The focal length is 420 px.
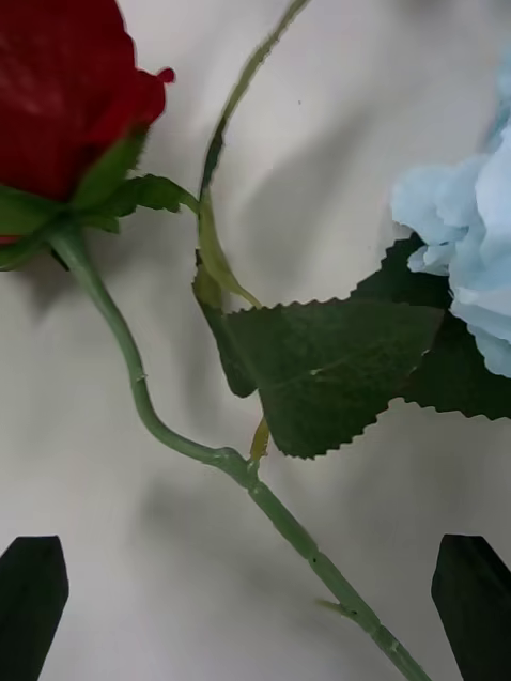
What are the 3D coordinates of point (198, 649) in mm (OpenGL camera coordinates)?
(-20, -106, -142)

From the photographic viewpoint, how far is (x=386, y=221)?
0.506 ft

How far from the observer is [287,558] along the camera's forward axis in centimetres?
14.6

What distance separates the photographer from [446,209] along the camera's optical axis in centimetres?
15.4

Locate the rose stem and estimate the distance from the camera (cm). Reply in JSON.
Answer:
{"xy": [159, 426], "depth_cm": 14.1}

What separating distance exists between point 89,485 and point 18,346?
5.3 cm

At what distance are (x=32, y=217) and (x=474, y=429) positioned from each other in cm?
15.9

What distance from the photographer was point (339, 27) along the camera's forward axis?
0.509 feet

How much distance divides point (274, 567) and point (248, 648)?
0.029m

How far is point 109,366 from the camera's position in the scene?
143mm

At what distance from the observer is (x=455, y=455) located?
0.154 m

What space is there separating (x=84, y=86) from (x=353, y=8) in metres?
0.122

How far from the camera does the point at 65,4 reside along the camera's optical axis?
0.267 feet

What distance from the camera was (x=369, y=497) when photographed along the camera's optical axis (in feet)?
0.492

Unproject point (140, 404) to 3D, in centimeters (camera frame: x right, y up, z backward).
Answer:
(-3.8, -2.1, -13.9)
